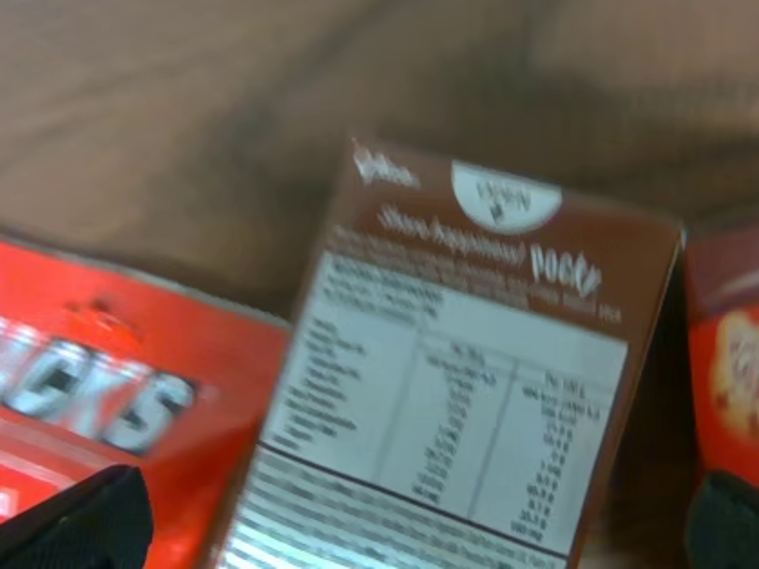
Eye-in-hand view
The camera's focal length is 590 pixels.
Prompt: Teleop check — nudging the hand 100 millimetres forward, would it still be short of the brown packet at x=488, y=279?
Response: no

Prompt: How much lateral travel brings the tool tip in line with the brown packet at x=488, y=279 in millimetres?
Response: 17 millimetres right, more or less.

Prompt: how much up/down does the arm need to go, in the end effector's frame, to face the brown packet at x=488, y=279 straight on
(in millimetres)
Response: Estimate: 16 millimetres up.

